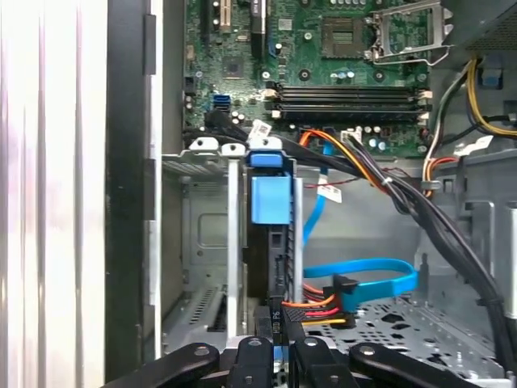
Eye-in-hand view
### Could you tell me the width of the square chip at 232,64?
a. 4 cm
b. 7 cm
c. 2 cm
c

### For this image, determine the depth of the circuit board.
a. 61 cm
b. 32 cm
b

### At what distance from the camera does the square chip at 232,64 appear?
a. 48 cm
b. 32 cm
b

